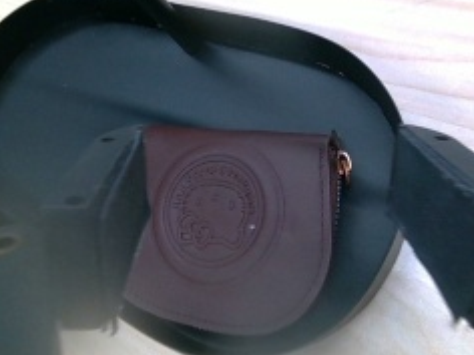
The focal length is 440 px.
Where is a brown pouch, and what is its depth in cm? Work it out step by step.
Position in the image: (229, 269)
Edges: (223, 331), (249, 132)
Apparent span = √((249 - 223)² + (331 - 132)²) = 201 px
Real span ≈ 8.2 cm
Distance = focal length · real span / apparent span = 440 · 8.2 / 201 = 18.0 cm
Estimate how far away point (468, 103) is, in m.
0.195
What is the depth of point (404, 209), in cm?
9.7
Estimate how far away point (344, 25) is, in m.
0.234
